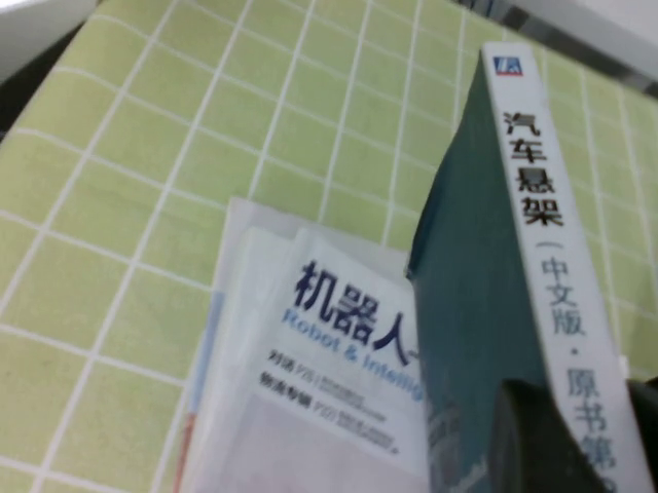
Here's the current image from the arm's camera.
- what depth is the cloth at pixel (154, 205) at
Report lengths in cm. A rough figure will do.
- About 31 cm from the camera.
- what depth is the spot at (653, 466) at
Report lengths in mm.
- The camera is 100 mm from the spot at (653, 466).
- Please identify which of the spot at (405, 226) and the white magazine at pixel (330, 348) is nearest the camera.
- I'd say the white magazine at pixel (330, 348).
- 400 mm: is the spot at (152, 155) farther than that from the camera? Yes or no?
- No.
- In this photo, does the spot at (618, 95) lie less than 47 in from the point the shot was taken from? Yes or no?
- Yes.
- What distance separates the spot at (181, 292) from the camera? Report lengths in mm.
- The depth is 300 mm.
